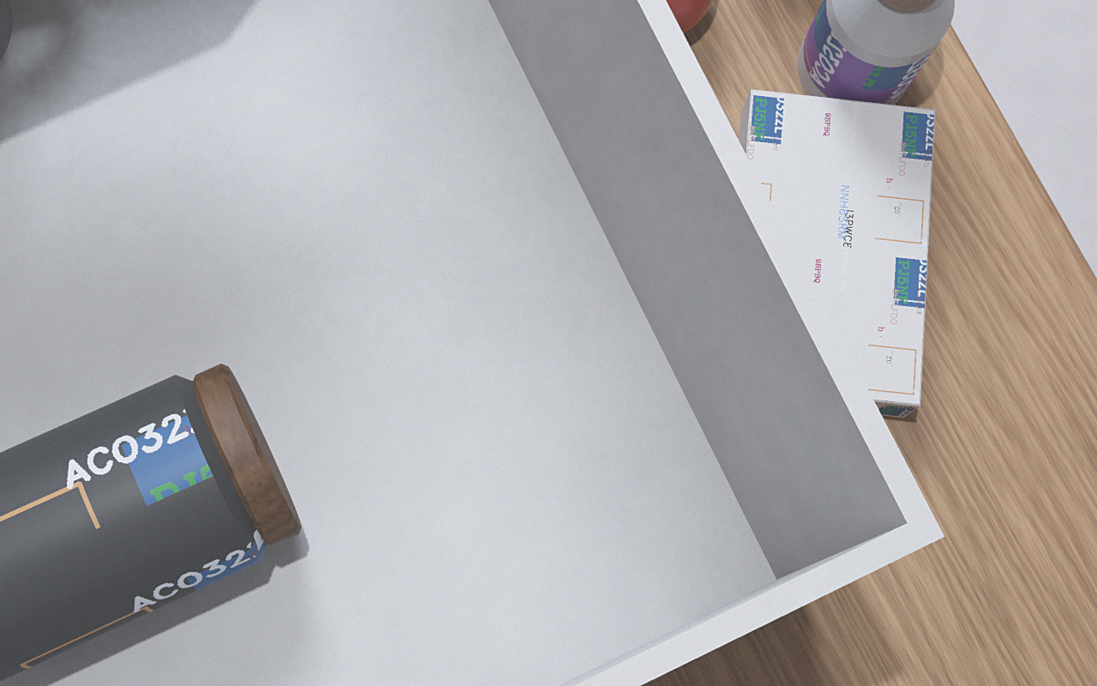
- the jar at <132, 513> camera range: 24.4 inches
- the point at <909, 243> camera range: 28.1 inches
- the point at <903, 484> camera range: 19.6 inches
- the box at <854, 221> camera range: 28.1 inches
